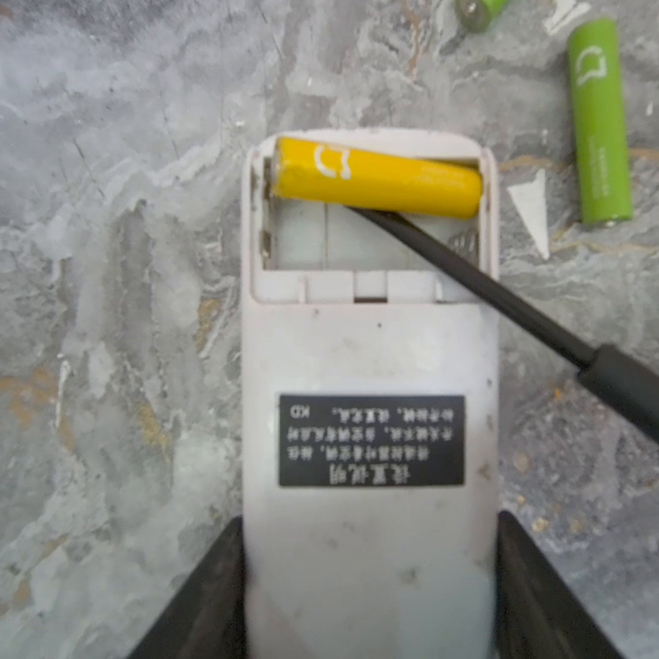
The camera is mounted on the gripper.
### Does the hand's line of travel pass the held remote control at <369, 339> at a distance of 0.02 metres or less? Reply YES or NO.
NO

